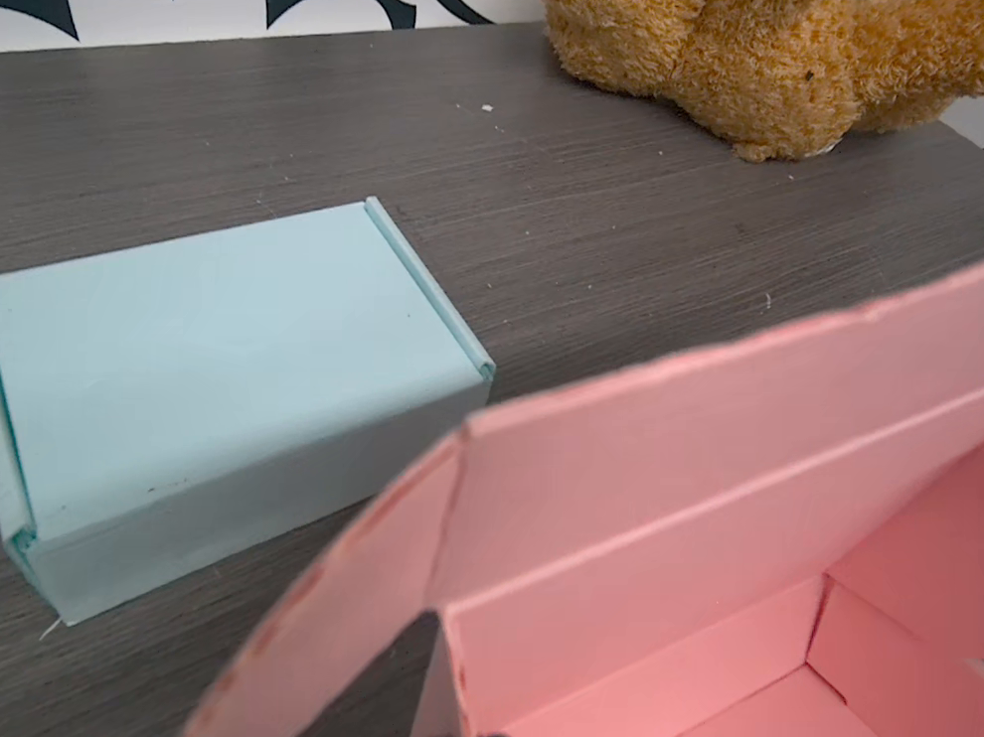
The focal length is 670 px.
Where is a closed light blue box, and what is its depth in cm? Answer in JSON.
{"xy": [207, 369], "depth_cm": 21.7}
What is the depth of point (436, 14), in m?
0.538
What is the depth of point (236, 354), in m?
0.223
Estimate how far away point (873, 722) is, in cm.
21.2
